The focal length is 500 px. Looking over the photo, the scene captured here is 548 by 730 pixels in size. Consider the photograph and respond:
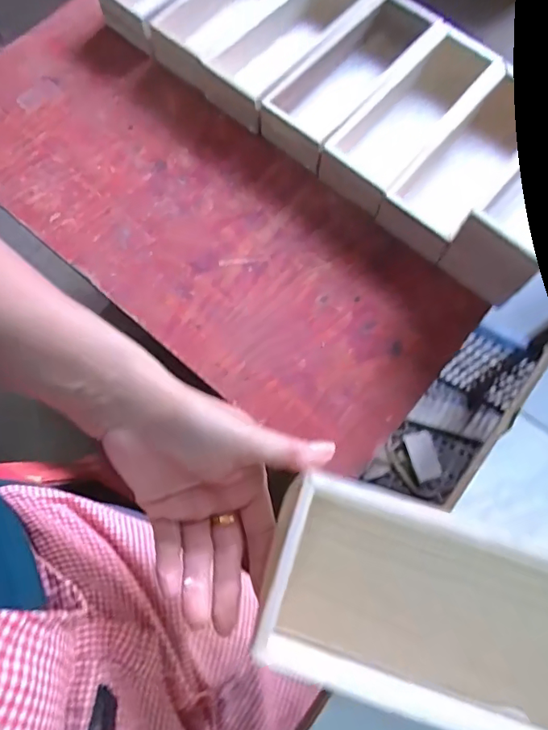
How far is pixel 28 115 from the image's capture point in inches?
28.31

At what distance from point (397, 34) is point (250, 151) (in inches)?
13.03

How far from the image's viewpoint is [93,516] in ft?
1.270

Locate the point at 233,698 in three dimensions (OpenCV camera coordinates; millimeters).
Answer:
(-31, 256, 387)

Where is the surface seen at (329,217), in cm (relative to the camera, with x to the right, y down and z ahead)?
(7.5, -20.2, 68.7)

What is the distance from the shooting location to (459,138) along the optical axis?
698 millimetres

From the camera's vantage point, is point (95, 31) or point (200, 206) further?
point (95, 31)

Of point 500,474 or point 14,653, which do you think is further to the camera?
point 500,474

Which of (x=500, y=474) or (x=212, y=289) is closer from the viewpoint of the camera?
(x=500, y=474)

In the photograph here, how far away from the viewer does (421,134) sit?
68.1 centimetres

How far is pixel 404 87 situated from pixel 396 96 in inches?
0.62

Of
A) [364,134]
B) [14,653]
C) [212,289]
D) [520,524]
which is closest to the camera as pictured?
[14,653]

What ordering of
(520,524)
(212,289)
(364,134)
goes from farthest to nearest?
(364,134) → (212,289) → (520,524)

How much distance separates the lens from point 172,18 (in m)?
0.726

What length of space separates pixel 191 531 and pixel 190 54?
0.666m

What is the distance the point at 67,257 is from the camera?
66.0 cm

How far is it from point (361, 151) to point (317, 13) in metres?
0.247

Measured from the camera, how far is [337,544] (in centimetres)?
32.7

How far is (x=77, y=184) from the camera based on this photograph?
2.306ft

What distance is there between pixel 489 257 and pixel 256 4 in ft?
1.650

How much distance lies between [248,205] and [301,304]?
0.164m

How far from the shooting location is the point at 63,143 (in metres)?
0.724

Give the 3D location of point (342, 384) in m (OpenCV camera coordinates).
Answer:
(0.084, 0.024, 0.613)
